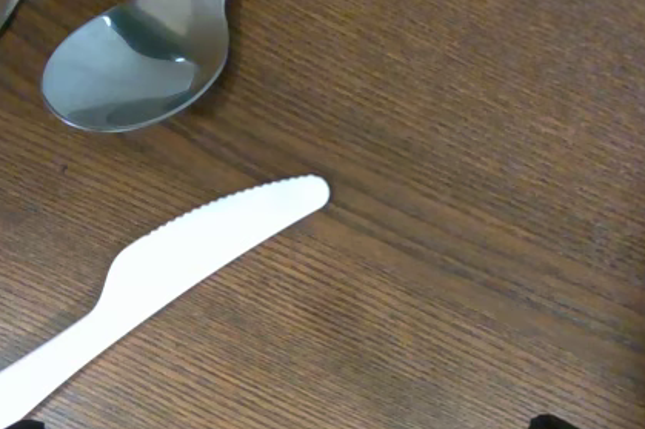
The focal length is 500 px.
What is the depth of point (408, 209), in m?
0.16
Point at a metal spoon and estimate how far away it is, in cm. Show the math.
Position in the image: (133, 66)
Edge pixels: (45, 96), (227, 32)
Size in the image = sqrt((227 - 45)^2 + (96 - 32)^2) = 193 px
Real size ≈ 6.2 cm
Depth = focal length * real size / size in the image = 500 * 6.2 / 193 = 16.1 cm
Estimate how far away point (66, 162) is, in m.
0.16
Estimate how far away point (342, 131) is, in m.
0.16
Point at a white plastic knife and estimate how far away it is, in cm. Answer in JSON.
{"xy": [188, 249], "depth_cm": 16.0}
